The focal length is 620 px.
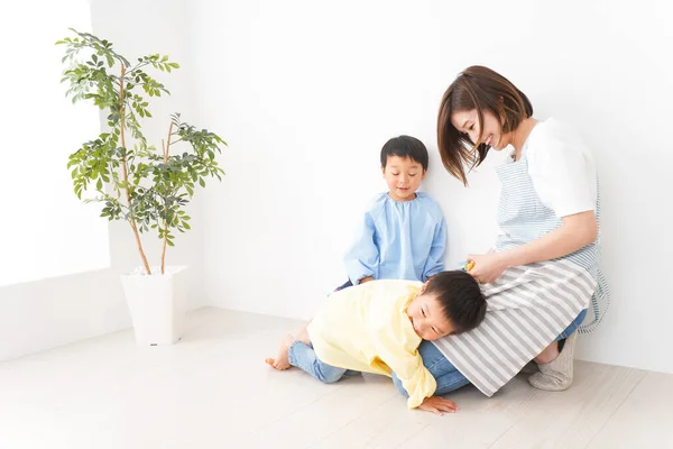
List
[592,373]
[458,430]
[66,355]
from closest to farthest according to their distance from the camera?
[458,430] → [592,373] → [66,355]

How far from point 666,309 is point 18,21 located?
8.41 feet

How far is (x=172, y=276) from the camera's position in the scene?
2311 mm

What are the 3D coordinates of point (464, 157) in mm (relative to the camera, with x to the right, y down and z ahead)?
(410, -213, 1992)

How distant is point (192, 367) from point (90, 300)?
668 millimetres

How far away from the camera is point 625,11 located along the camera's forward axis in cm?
182

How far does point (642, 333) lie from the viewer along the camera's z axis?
190 centimetres

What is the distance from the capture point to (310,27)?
2.48 meters

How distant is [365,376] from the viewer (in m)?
1.95

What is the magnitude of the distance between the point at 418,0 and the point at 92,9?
1278 millimetres

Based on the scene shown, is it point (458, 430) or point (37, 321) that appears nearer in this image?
point (458, 430)

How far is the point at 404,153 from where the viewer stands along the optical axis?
2.15m

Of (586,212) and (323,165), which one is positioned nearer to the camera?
(586,212)

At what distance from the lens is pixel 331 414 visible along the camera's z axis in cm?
165

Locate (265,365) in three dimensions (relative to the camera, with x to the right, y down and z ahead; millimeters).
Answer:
(-236, 467, 2068)

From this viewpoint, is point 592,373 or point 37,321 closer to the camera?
point 592,373

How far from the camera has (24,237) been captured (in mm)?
2488

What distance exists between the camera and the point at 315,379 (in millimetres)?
1923

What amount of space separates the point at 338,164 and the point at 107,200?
2.87 feet

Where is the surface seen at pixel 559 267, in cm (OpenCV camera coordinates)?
(62, 12, 173)

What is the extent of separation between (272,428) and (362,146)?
1186mm

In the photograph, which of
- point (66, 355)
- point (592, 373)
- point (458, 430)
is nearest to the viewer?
point (458, 430)

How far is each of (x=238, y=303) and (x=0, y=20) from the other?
59.3 inches
